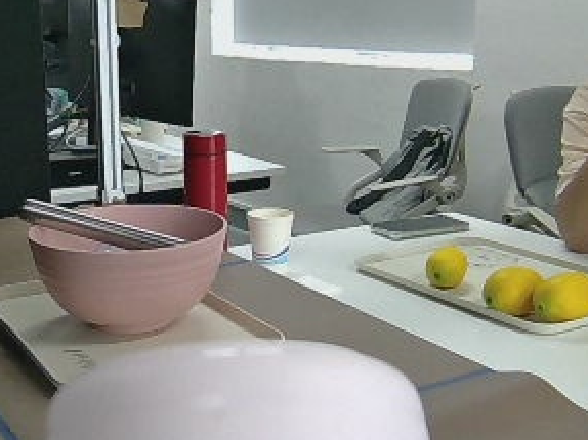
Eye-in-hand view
measured depth of the point at (234, 334)	91.2 centimetres
farther from camera (the point at (142, 308) vs the point at (31, 181))	the point at (31, 181)
the point at (435, 316) distance from lens	129.2 centimetres
depth at the point at (341, 342)	90.4 centimetres
dist the point at (205, 297) to the point at (31, 181)	54.2 centimetres
the point at (140, 244) depth	91.5 centimetres
